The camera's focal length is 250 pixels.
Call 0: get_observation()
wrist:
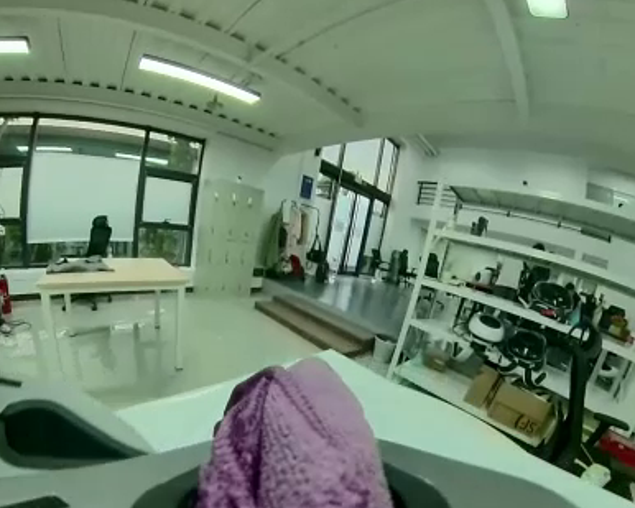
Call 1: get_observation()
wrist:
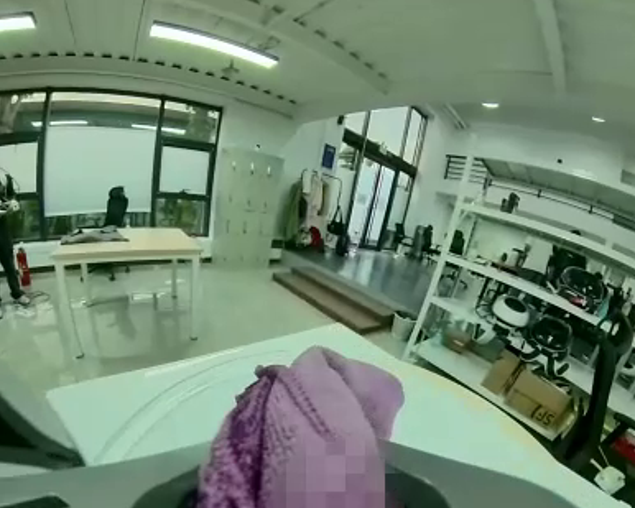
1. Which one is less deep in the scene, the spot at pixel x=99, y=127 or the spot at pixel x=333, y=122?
the spot at pixel x=99, y=127
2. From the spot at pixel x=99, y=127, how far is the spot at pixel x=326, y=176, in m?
3.78 metres
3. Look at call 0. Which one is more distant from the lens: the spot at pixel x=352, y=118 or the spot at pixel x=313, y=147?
the spot at pixel x=313, y=147
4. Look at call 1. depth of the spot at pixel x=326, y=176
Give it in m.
4.73 metres
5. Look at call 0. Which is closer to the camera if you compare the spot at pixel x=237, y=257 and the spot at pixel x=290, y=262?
the spot at pixel x=237, y=257
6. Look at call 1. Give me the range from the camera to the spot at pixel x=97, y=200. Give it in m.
2.91 metres
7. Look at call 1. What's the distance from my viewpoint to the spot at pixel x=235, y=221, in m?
3.72 metres
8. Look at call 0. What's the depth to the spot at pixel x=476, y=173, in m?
6.36 metres
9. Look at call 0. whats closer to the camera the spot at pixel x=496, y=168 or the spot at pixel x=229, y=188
the spot at pixel x=229, y=188
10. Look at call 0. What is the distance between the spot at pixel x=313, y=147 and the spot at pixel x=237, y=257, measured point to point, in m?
2.12 metres
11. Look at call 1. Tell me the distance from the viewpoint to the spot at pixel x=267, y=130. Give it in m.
4.10 metres
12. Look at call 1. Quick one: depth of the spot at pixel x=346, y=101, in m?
3.39 metres
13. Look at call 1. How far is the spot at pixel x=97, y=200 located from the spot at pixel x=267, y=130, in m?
2.88 metres
